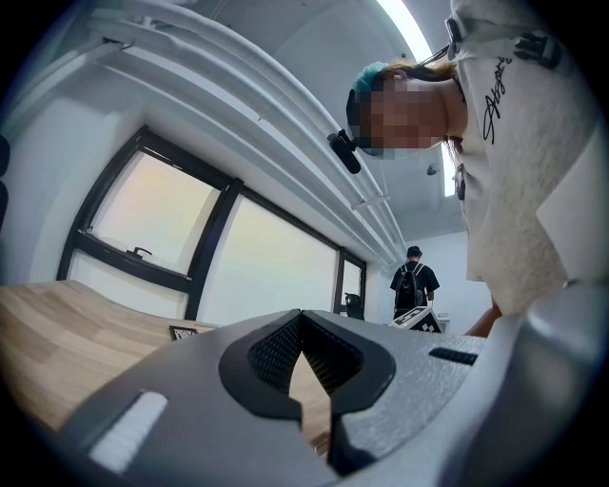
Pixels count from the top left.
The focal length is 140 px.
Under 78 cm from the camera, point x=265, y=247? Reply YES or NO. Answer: NO
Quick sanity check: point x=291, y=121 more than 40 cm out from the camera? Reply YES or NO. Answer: YES
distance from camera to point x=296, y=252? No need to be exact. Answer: It's about 156 cm away.
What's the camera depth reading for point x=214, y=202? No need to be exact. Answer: Maybe 102 cm.
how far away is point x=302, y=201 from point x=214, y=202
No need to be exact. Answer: Estimated: 74 cm.
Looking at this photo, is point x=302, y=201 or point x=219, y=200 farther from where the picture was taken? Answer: It would be point x=302, y=201.
